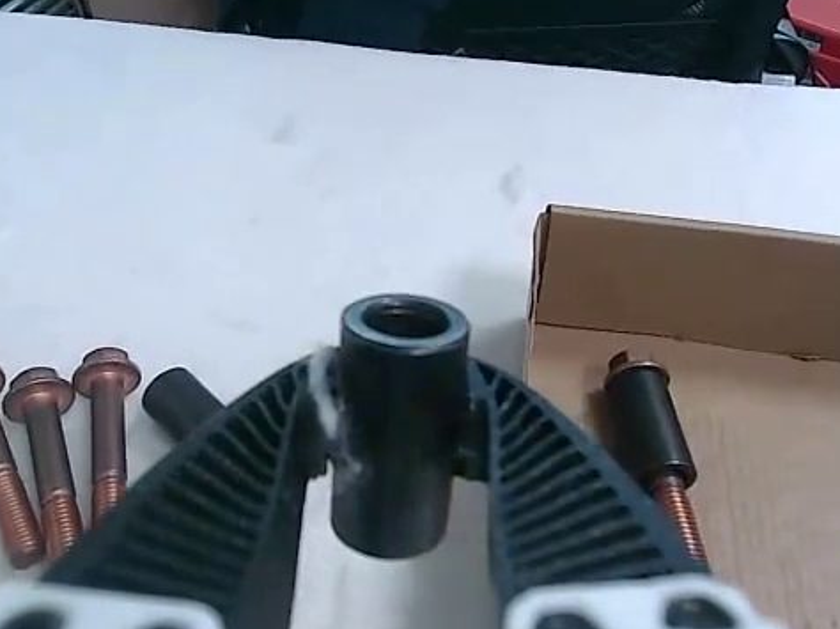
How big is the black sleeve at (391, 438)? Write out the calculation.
True size ≈ 4.2 cm
Edges: (391, 295), (391, 559)
Size in the image = 559 - 295 = 264 px
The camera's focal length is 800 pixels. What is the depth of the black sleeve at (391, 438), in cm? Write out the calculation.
Distance from the camera = focal length * true size / size in the image = 800 * 4.2 / 264 = 12.7 cm
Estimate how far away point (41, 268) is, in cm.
35.7
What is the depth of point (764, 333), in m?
0.324
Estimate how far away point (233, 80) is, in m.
0.496
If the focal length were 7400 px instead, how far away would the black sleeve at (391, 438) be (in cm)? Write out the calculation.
Distance from the camera = focal length * true size / size in the image = 7400 * 4.2 / 264 = 117.7 cm
